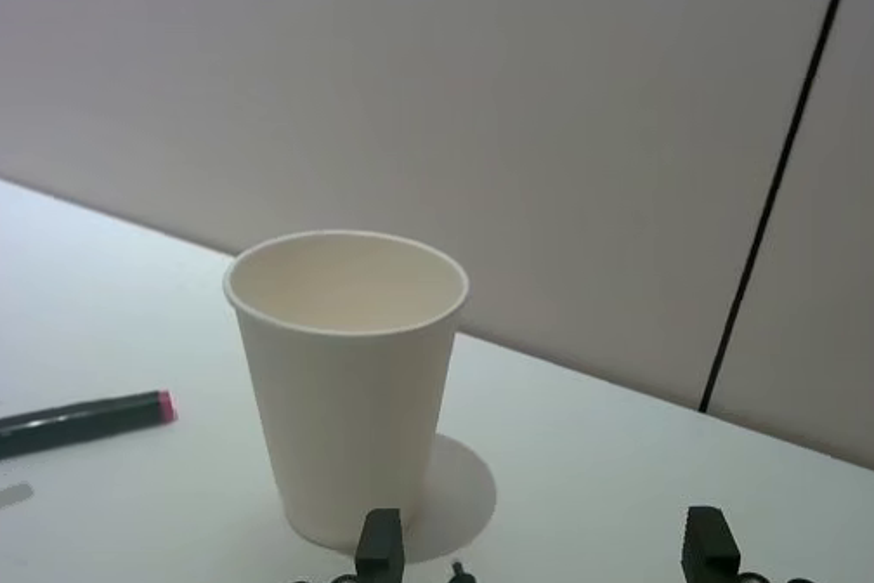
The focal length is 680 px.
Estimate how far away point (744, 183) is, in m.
0.345
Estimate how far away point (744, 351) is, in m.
0.388
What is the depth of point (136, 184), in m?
0.528
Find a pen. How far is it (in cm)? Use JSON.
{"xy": [9, 436], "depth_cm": 30.8}
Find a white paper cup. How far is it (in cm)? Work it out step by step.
Pixel: (345, 313)
Endpoints: (331, 230), (409, 519)
Apparent span = sqrt((409 - 331)^2 + (519 - 230)^2) = 299 px
True span: about 12.8 cm
Distance from the camera = focal length * true span / apparent span = 680 * 12.8 / 299 = 29.1 cm
